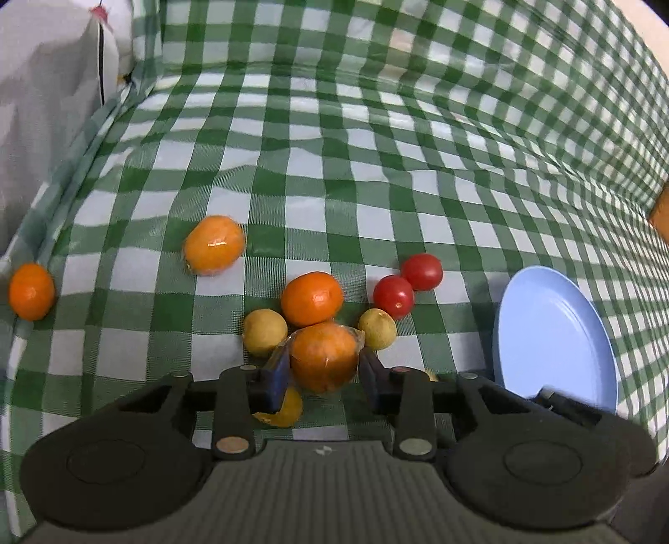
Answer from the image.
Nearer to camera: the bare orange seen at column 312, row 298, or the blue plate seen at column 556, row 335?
the bare orange
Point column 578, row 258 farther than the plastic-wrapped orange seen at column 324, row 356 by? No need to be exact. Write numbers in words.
twenty centimetres
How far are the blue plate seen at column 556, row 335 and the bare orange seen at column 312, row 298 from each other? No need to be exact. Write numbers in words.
twenty-six centimetres
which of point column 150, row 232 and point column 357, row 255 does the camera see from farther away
point column 357, row 255
